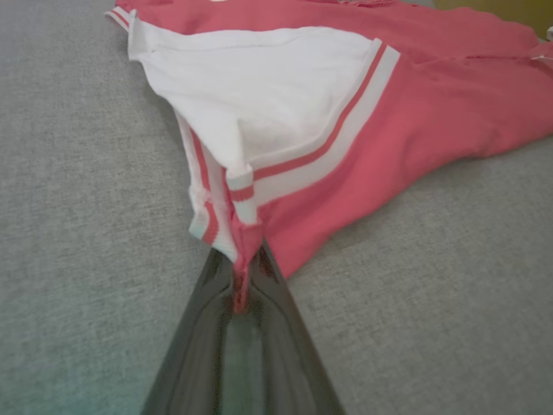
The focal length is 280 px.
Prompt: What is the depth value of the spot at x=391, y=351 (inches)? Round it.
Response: Roughly 4 inches.

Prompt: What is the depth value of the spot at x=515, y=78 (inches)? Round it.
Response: Roughly 9 inches.

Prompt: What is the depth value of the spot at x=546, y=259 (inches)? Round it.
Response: Roughly 6 inches.

